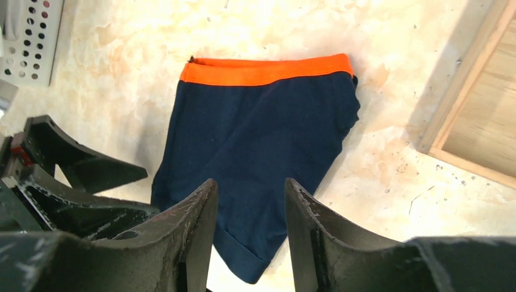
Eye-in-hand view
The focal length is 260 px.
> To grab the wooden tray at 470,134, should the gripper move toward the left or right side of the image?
right
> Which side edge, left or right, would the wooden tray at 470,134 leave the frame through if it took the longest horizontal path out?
left
